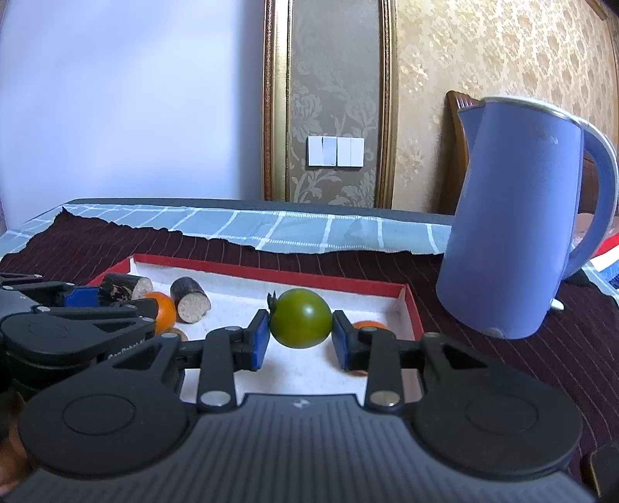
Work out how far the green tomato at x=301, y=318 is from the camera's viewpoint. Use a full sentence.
The distance from the camera to the green tomato at x=301, y=318 is 0.129m.
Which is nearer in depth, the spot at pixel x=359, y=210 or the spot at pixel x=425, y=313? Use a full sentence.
Between the spot at pixel x=425, y=313 and the spot at pixel x=359, y=210, the nearer to the camera turns out to be the spot at pixel x=425, y=313.
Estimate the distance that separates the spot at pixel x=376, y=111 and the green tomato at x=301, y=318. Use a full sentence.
A string stretched from the spot at pixel x=376, y=111 to the green tomato at x=301, y=318 would measure 0.842m.
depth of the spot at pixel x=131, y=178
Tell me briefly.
The scene depth at the spot at pixel x=131, y=178 is 0.873m.
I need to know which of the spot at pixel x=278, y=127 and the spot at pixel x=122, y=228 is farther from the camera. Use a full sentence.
Of the pair the spot at pixel x=278, y=127 and the spot at pixel x=122, y=228, the one farther out is the spot at pixel x=278, y=127.
